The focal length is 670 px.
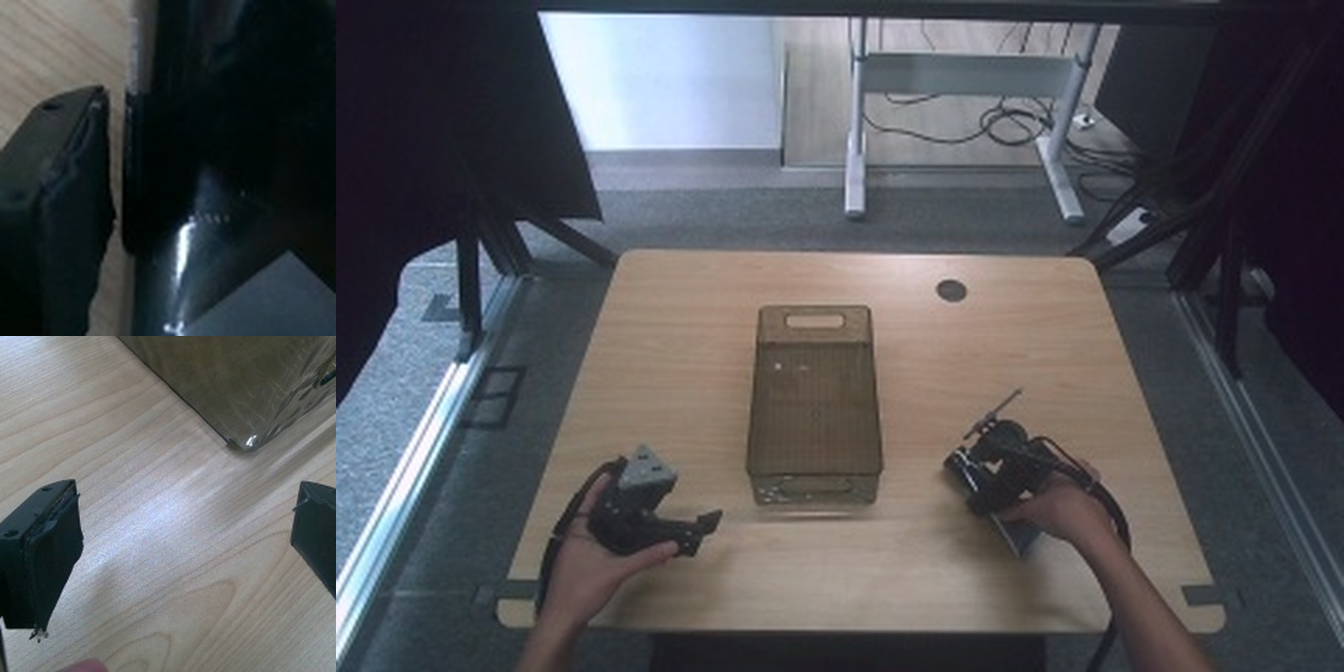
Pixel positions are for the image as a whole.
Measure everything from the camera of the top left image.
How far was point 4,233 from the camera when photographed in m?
0.07

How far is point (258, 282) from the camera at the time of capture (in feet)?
0.26

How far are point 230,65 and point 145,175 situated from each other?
0.02 meters

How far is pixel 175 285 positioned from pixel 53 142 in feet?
0.07

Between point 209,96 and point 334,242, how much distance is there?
22 millimetres

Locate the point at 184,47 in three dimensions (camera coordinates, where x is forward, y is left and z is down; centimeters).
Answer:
(7.6, -0.2, -1.4)

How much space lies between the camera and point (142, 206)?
0.08 m

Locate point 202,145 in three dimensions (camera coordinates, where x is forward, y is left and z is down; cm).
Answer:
(7.8, -0.4, -0.3)

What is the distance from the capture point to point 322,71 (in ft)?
0.24

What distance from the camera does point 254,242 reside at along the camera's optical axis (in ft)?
0.26

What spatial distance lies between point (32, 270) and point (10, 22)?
0.183ft

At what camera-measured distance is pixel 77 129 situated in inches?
3.21

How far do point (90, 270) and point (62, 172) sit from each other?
0.65 inches

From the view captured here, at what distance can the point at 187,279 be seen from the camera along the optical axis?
0.264ft

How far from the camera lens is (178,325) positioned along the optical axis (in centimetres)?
8.1

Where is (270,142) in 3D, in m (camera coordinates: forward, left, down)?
(0.076, -0.012, -0.003)

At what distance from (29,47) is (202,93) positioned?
0.05m

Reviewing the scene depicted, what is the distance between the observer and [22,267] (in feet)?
0.23
